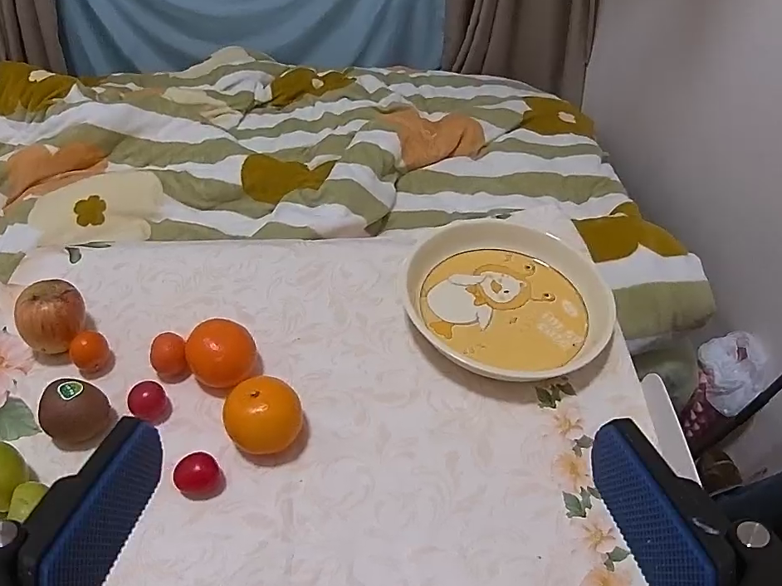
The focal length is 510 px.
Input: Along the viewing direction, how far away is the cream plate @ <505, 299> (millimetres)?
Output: 476
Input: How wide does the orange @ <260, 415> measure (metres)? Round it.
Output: 0.06
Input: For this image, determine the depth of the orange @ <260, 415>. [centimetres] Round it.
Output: 34
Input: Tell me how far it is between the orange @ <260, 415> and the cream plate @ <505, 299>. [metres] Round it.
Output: 0.26
